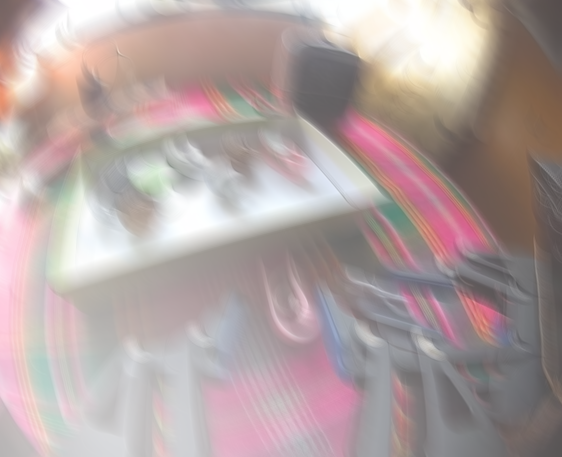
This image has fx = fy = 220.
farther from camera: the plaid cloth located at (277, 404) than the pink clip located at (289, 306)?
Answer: no
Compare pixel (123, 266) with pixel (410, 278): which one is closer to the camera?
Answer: The closer one is pixel (123, 266).
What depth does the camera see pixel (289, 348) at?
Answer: 114 millimetres from the camera.
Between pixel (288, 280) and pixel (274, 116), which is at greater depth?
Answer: I'd go with pixel (274, 116).
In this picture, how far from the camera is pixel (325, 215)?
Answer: The camera is 138 millimetres from pixel (325, 215).
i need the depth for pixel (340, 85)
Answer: It's about 225 millimetres away.
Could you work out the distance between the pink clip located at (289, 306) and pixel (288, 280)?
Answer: ~17 millimetres
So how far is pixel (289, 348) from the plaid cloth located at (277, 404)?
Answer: Around 35 millimetres, point to point.
